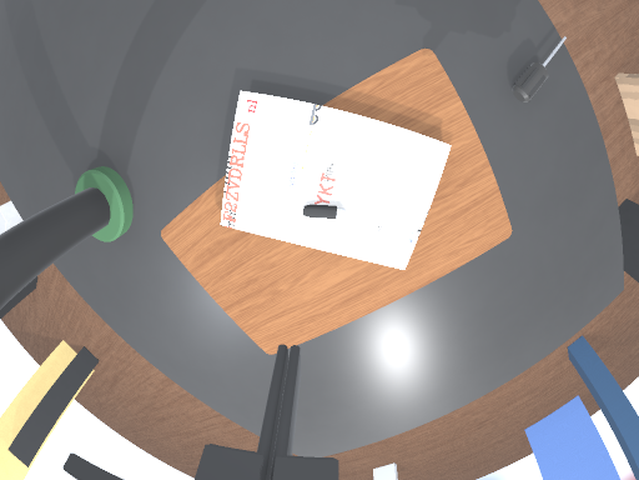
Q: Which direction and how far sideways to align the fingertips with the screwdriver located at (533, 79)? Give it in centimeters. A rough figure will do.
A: It comes to 20 centimeters right.
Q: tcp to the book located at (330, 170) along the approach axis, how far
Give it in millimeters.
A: 176 millimeters along the approach axis.
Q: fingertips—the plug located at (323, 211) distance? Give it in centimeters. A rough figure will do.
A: 17 centimeters.
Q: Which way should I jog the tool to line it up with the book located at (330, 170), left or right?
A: right
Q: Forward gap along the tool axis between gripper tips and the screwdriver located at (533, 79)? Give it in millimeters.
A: Approximately 165 millimeters.
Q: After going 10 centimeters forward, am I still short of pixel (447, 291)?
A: yes
